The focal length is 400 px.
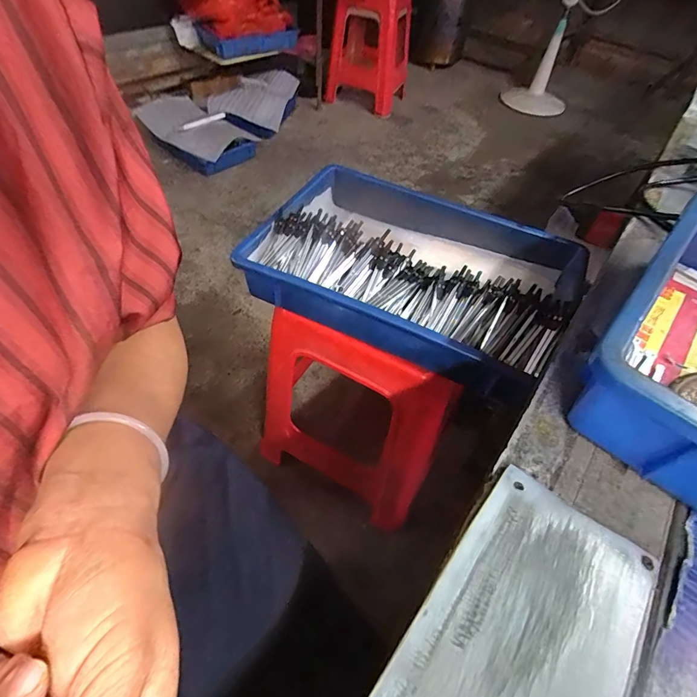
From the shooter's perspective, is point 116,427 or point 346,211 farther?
point 346,211

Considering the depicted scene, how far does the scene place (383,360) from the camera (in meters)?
0.530

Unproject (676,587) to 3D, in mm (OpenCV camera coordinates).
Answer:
(183, 134, 226)

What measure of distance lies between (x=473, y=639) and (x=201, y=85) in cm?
217.6

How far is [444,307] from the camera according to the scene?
0.503 meters

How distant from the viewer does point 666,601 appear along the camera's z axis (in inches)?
8.66

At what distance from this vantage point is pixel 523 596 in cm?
21.2

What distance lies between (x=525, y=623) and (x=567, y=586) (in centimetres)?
3.2

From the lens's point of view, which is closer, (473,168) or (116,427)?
(116,427)

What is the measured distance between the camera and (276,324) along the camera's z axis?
1.984ft

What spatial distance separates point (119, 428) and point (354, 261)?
370mm

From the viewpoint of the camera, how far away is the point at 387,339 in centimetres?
49.6

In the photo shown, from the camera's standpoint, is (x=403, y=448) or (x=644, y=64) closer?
(x=403, y=448)

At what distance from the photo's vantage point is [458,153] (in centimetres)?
179.1

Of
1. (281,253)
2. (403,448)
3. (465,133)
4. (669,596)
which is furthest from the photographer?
(465,133)

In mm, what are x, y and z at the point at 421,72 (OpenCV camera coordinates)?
(372, -1414, 2063)

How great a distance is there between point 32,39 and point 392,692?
0.321 m

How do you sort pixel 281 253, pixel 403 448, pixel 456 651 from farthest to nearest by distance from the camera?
pixel 403 448
pixel 281 253
pixel 456 651

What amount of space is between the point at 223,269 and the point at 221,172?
533 mm

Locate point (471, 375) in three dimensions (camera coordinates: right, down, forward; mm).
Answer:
(145, 32, 476)

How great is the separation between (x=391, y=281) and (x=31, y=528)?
1.408 ft

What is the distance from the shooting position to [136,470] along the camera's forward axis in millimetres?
213

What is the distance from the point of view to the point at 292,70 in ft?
5.959
